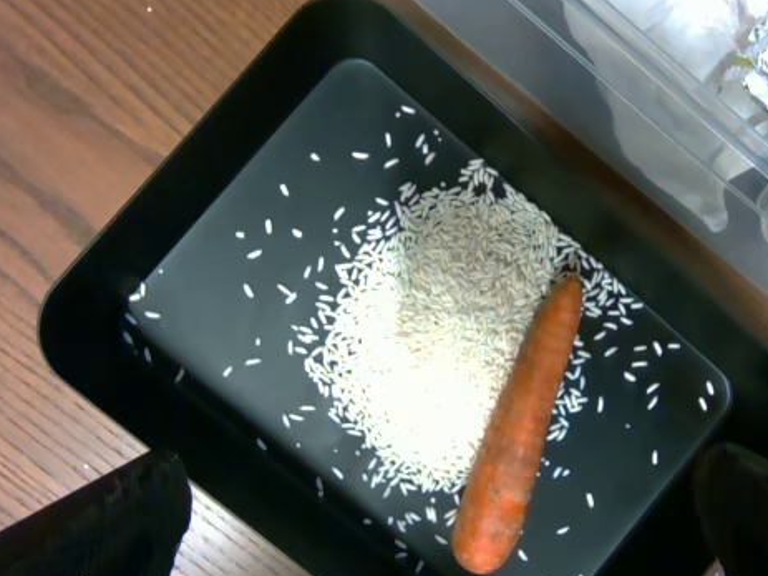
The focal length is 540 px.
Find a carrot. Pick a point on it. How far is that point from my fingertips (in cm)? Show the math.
Where the fingertips would meet: pixel (433, 475), depth ~ 9.5 cm
Carrot: pixel (498, 490), depth ~ 22.4 cm
Ahead = object depth - fingertip depth = 22.4 - 9.5 = 12.9 cm
Right of the fingertips ~ 2.6 cm
Down from the fingertips ~ 5.2 cm
Distance = sqrt(ahead**2 + right**2 + down**2) = sqrt(12.9**2 + 2.6**2 + 5.2**2) = 14.1 cm
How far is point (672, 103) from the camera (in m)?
0.17
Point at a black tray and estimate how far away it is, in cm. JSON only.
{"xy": [344, 43], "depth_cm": 23.5}
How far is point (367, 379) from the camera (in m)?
0.24
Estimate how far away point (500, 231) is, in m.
0.25
